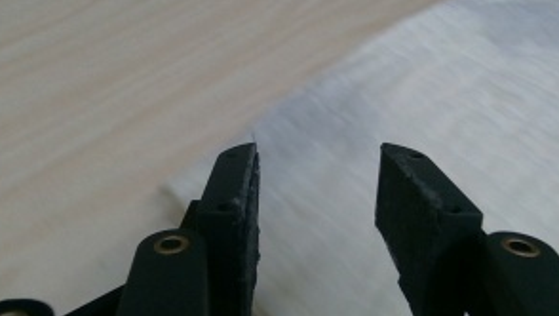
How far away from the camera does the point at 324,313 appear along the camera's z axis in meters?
0.145

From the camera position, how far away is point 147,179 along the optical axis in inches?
6.62

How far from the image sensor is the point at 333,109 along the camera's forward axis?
0.192 metres

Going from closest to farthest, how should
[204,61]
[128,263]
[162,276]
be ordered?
1. [162,276]
2. [128,263]
3. [204,61]

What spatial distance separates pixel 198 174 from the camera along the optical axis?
0.559 feet

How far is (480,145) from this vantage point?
186 mm

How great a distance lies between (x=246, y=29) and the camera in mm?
216

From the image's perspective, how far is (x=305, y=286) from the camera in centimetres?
14.9

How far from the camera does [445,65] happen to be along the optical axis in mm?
211

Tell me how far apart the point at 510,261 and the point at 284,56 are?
162mm

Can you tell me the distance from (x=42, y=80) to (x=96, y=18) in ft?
0.153

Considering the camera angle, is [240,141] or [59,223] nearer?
[59,223]

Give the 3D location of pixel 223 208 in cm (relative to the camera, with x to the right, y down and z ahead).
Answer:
(-1.0, 0.9, 7.7)

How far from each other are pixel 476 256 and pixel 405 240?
0.016 meters

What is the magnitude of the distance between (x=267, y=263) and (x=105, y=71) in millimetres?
121

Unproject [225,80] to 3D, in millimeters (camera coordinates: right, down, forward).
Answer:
(-26, -37, 197)

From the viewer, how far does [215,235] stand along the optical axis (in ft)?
0.246

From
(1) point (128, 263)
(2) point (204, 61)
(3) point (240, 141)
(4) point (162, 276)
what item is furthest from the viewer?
(2) point (204, 61)

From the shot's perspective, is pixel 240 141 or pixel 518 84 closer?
pixel 240 141

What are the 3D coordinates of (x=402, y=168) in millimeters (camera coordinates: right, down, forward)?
(27, 2, 90)

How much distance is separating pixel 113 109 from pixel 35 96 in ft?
0.122

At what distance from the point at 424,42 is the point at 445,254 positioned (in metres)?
0.171
